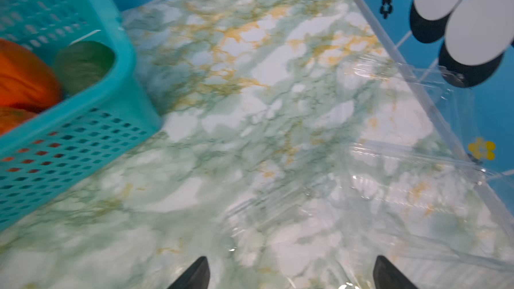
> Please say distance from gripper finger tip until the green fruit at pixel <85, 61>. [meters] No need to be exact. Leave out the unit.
0.26
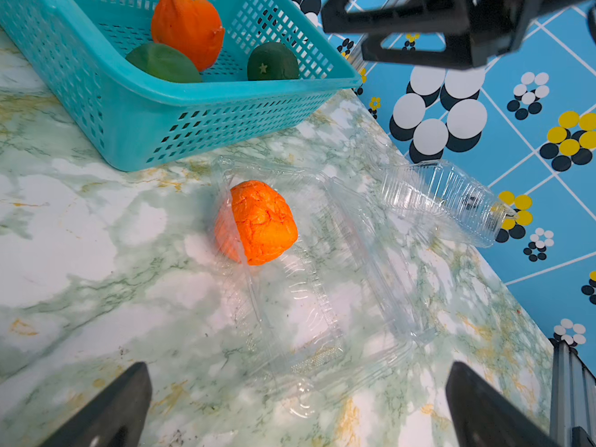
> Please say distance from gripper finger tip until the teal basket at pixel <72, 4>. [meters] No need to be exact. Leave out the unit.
0.19
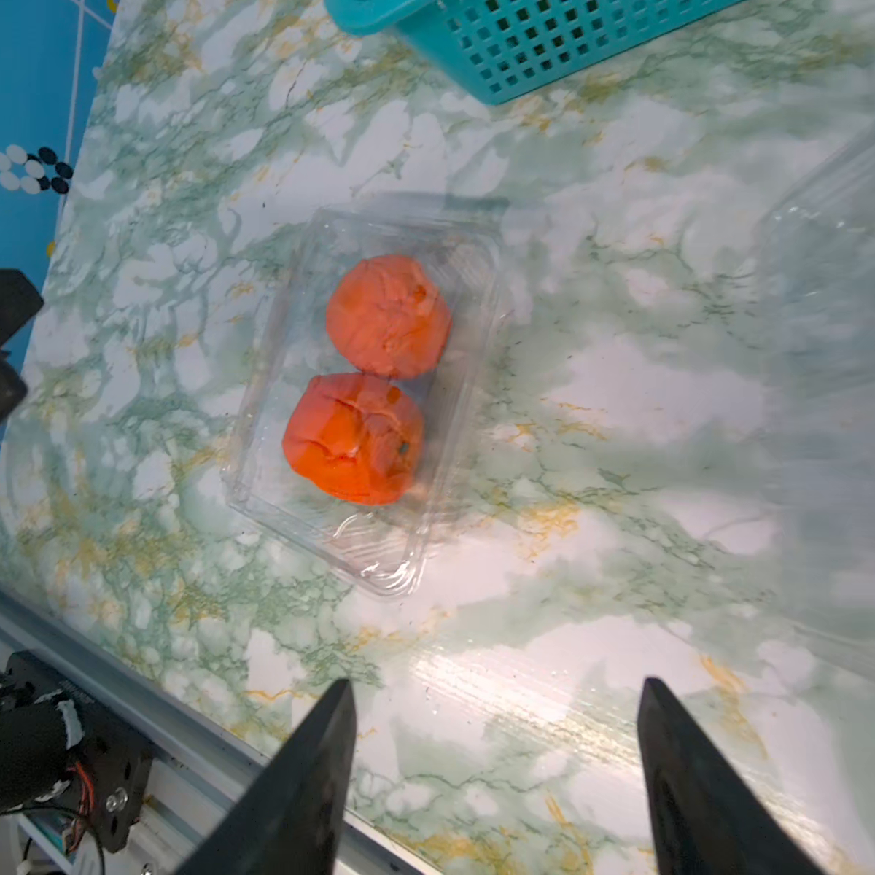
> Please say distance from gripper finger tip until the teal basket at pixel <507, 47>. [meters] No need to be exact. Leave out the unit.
0.29
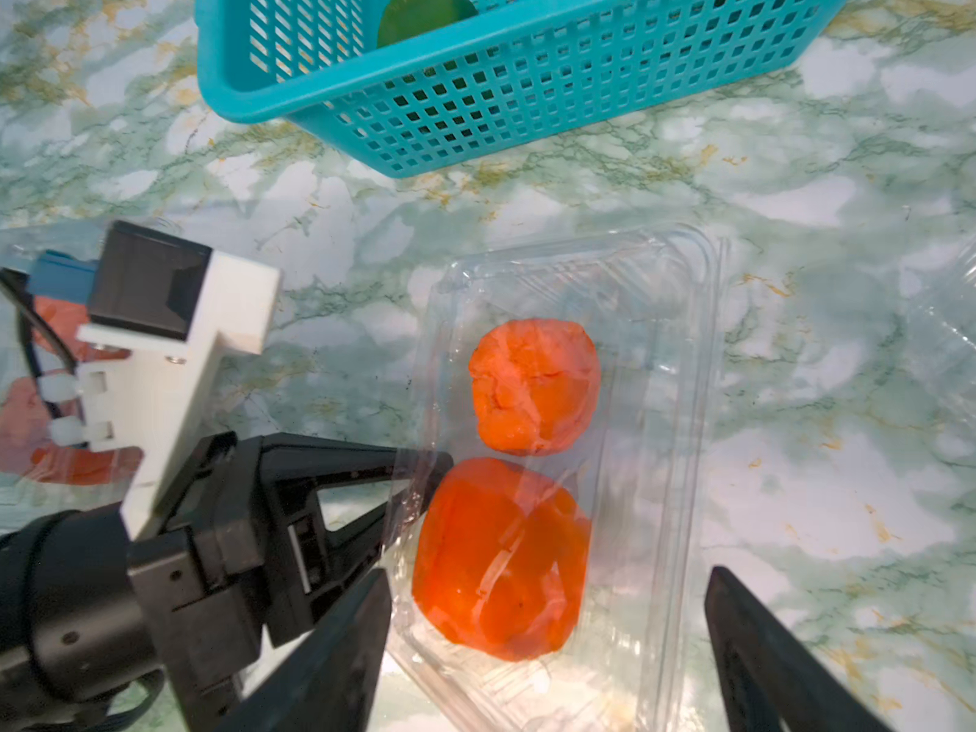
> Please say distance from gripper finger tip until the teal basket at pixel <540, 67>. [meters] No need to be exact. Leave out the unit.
0.22
